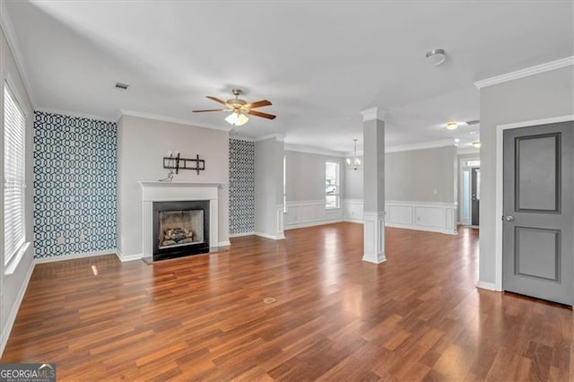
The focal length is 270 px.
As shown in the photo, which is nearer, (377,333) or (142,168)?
(377,333)

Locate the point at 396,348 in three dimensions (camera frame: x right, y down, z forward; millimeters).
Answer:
(908, 1300, 2242)

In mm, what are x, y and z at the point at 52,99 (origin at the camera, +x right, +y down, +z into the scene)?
(-3663, -1436, 4238)

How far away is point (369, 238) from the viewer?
15.9ft

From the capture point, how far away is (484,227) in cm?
358

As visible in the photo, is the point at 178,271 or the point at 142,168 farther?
the point at 142,168

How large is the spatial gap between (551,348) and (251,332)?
2.53m

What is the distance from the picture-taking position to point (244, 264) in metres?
4.68

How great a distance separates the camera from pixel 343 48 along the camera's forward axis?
2.71m

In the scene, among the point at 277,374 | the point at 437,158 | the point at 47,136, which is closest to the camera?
the point at 277,374

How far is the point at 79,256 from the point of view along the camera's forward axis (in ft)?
16.6

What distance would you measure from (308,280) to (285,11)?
3240 mm

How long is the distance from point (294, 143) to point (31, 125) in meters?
6.12

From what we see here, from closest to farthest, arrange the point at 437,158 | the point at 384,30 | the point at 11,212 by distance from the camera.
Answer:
the point at 384,30 → the point at 11,212 → the point at 437,158

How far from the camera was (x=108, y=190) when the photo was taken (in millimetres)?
5383

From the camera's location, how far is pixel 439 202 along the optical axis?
8.02 meters

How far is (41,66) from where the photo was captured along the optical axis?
314cm

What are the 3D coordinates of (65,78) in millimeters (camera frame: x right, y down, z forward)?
(-2839, -1439, 3471)

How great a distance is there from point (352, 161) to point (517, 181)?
628 cm

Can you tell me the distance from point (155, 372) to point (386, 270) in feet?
11.5

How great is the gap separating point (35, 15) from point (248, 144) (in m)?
5.41

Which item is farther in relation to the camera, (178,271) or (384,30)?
(178,271)

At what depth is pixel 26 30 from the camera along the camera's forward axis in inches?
95.1
